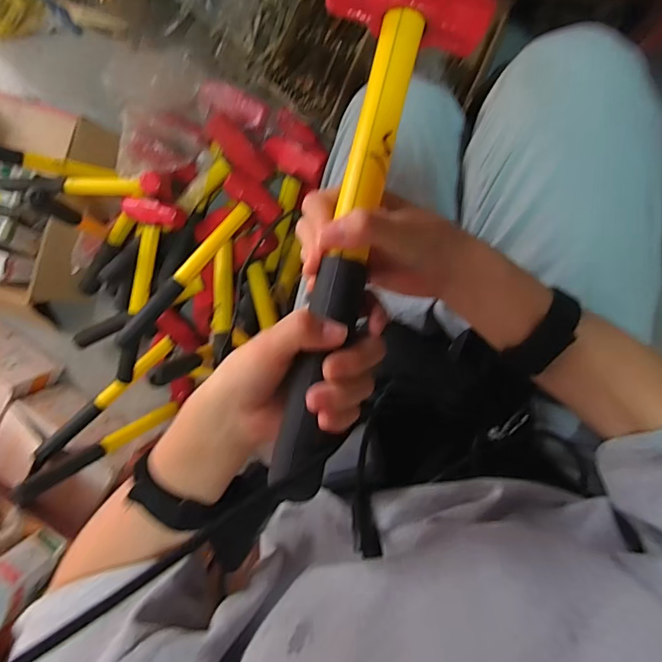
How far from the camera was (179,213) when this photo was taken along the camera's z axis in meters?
0.777

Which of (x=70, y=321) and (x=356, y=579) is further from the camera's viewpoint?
(x=70, y=321)

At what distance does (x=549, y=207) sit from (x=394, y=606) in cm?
27.8

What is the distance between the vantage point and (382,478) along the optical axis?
36.9cm

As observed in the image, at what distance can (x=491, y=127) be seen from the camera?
352 mm

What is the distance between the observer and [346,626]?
0.751 ft

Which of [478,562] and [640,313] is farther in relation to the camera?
[640,313]

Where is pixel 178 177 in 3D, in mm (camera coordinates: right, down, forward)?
(-271, -275, 776)

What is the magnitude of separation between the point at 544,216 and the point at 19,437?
3.105 ft

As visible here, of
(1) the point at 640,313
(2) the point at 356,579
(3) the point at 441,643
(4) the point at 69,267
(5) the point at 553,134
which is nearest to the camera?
(3) the point at 441,643

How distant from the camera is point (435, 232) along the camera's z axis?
27.2 centimetres

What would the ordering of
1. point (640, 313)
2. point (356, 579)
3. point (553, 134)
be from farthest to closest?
point (640, 313), point (553, 134), point (356, 579)

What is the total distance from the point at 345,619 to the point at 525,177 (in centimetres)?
30.9

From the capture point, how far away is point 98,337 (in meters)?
0.930

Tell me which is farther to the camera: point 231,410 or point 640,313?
point 640,313

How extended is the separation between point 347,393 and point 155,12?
2.764ft

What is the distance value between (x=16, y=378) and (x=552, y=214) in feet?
3.240

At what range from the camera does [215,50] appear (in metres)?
0.791

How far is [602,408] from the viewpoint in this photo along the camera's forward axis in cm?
32.2

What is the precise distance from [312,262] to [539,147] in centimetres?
19.5

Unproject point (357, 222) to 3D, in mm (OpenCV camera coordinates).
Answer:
(15, -61, 246)

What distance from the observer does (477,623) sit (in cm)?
22.1

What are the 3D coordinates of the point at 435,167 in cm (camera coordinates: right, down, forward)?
(10.1, -15.8, 42.1)
